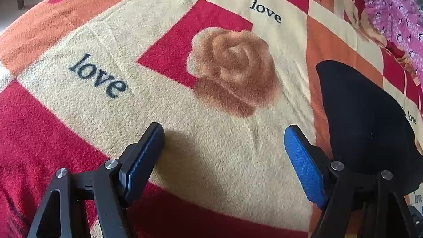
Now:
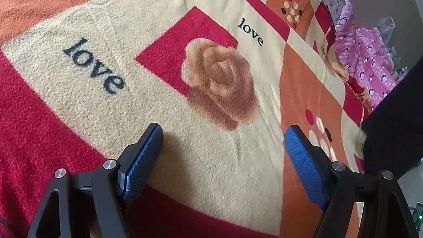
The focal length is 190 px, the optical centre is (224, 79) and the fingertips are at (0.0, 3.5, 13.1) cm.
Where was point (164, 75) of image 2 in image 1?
[167, 71]
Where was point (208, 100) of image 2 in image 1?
[218, 89]
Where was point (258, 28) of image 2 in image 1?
[274, 6]
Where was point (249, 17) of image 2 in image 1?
out of view
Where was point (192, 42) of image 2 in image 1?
[199, 33]
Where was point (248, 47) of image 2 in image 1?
[264, 27]
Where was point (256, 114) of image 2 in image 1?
[277, 95]
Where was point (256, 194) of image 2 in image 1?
[278, 186]
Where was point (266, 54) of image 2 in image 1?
[286, 31]
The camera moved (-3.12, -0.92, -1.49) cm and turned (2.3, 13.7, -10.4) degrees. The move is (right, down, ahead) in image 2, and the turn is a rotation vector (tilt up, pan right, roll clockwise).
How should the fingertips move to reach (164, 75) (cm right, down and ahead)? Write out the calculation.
In image 1: (167, 71)
Lens distortion: small
Without the rotation = (167, 71) rotated by (-2.3, -13.7, 10.4) degrees = (115, 63)
Parallax in x = 115 - 164 = -49 px
Pixels from centre = 115 - 224 = -109 px
Depth = (focal length * move right - pixels from centre * move ahead) / parallax = (190 * (-3.12) - (-109) * (-1.49)) / (-49) = (-592.8 - 162.41) / (-49) = -755.21 / (-49) = 15.4 cm
Right of the camera: about -5.0 cm
Down from the camera: about -0.4 cm
Offset = (right, down, depth) - fingertips = (-5.0, -0.4, 15.4) - (0.0, 3.5, 13.1) = (-5.0, -3.9, 2.3) cm
Is that point where the fingertips would close? no
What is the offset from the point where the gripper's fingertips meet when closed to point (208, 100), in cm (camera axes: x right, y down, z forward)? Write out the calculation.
In image 1: (218, 89)
Lens distortion: small
Without the rotation = (218, 89) rotated by (-2.3, -13.7, 10.4) degrees = (169, 92)
Parallax in x = 169 - 208 = -39 px
Pixels from centre = 169 - 224 = -55 px
Depth = (focal length * move right - pixels from centre * move ahead) / parallax = (190 * (-3.12) - (-55) * (-1.49)) / (-39) = (-592.8 - 81.95) / (-39) = -674.75 / (-39) = 17.3 cm
Right of the camera = (x - centre x) * depth / focal length = (208 - 224) * 17.3 / 190 = -1.5 cm
Down from the camera = (y - centre y) * depth / focal length = (100 - 79) * 17.3 / 190 = 1.9 cm
Offset = (right, down, depth) - fingertips = (-1.5, 1.9, 17.3) - (0.0, 3.5, 13.1) = (-1.5, -1.6, 4.2) cm
Is that point where the fingertips would close? no
